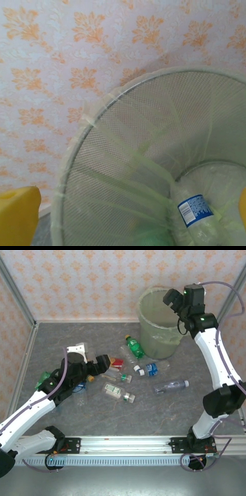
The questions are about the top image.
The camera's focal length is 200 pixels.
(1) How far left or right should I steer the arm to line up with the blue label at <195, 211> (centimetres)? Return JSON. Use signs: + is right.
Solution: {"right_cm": 10.3}
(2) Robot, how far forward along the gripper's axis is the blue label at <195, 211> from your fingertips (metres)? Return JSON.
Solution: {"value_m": 0.191}
